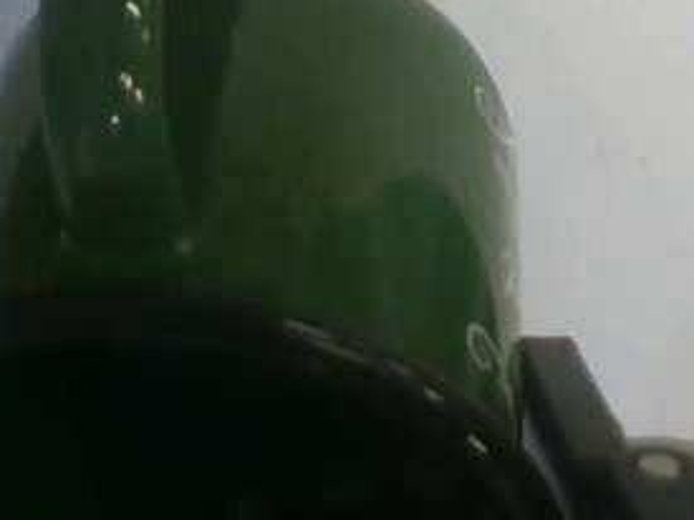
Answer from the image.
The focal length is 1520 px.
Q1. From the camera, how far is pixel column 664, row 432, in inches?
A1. That's 13 in.

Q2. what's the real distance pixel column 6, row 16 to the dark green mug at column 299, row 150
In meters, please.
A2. Around 0.16 m.

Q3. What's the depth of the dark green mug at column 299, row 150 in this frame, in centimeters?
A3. 16 cm or so.

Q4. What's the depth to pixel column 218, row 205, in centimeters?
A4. 15 cm from the camera.

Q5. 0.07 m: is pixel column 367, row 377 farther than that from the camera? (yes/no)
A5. yes

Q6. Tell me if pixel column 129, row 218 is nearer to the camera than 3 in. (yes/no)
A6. no

